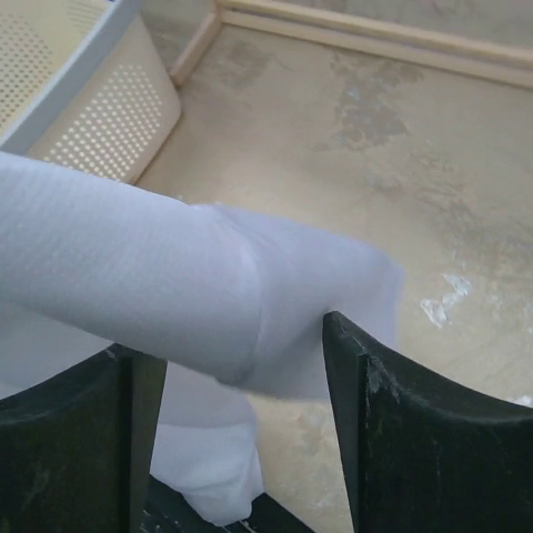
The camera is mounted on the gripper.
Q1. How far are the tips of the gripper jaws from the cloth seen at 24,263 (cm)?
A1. About 7.2 centimeters straight-line.

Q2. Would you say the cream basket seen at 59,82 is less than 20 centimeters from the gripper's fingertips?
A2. no

